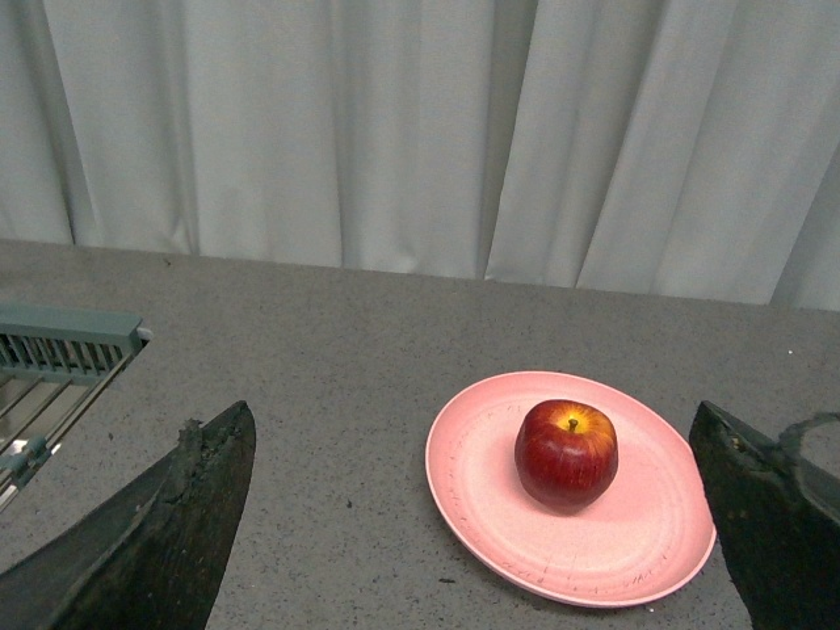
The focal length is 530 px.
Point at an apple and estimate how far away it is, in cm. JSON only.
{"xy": [565, 453], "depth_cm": 37.0}
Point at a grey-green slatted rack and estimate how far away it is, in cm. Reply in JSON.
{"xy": [59, 344], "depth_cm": 61.3}
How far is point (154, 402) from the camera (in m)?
0.51
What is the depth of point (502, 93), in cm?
61.7
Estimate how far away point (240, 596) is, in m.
0.35
